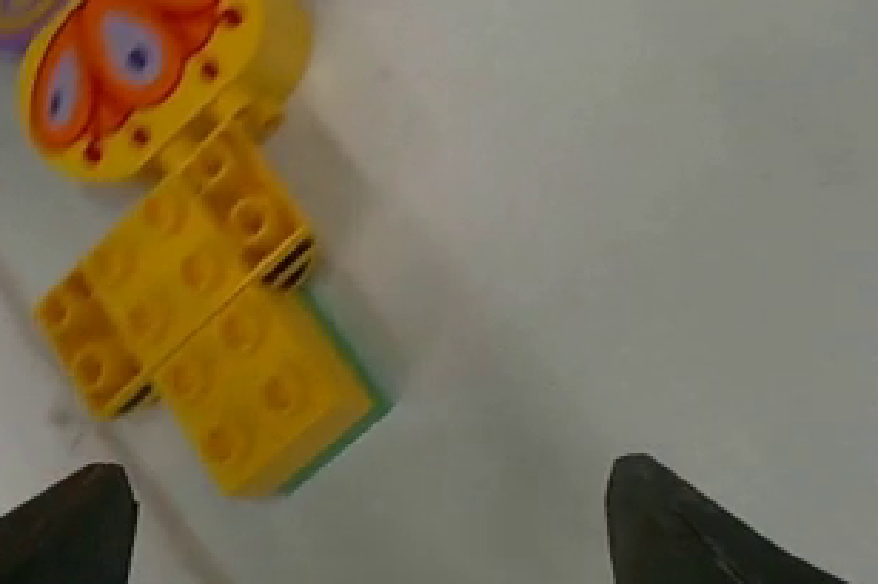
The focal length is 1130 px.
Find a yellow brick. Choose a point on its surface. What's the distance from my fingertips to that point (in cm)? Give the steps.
Where the fingertips would meet: pixel (368, 484), depth ≈ 14.9 cm
Yellow brick: pixel (260, 388), depth ≈ 22.5 cm
Ahead = object depth - fingertip depth = 22.5 - 14.9 = 7.6 cm
Right of the fingertips ≈ -2.4 cm
Down from the fingertips ≈ -0.9 cm
Straight-line distance = √(ahead² + right² + down²) = √(7.6² + (-2.4)² + (-0.9)²) = 8.0 cm
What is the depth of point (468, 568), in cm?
23.4
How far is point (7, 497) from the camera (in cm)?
27.8
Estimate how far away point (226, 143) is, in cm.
23.5
